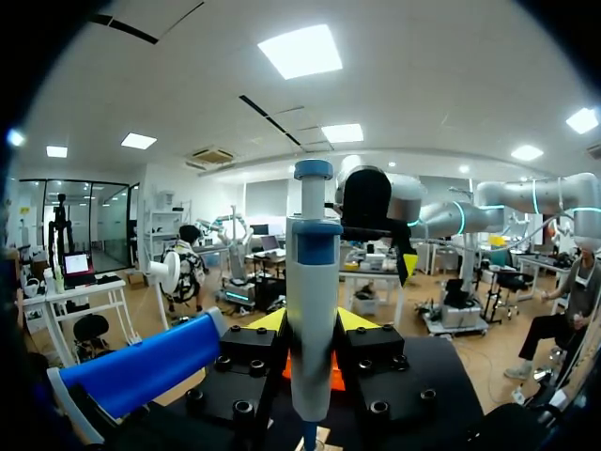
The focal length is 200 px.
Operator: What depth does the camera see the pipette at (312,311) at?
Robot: 0.09 m
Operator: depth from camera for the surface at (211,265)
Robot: 4.87 m
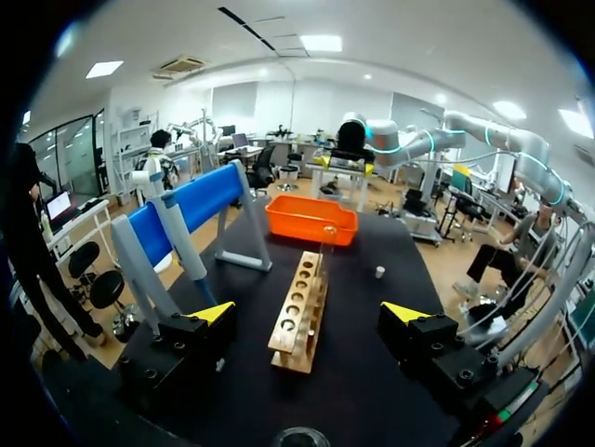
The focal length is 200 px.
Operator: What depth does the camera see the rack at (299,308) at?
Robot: 0.31 m
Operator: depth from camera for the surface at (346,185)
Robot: 3.52 m
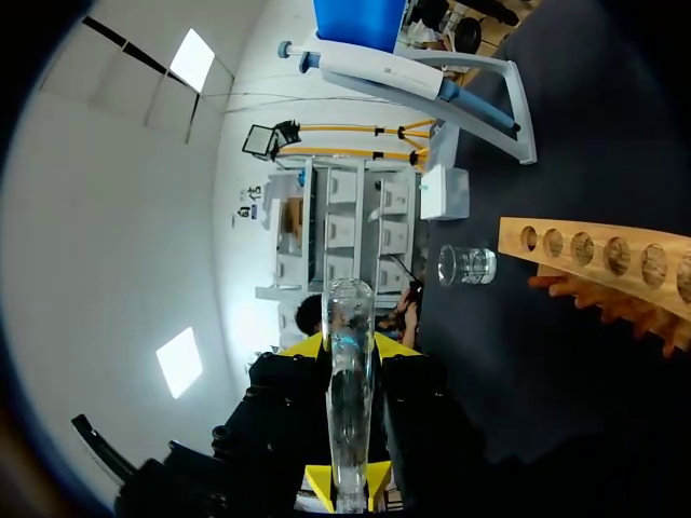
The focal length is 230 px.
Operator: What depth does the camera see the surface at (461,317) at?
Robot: 0.41 m
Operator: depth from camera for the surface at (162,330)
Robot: 1.47 m
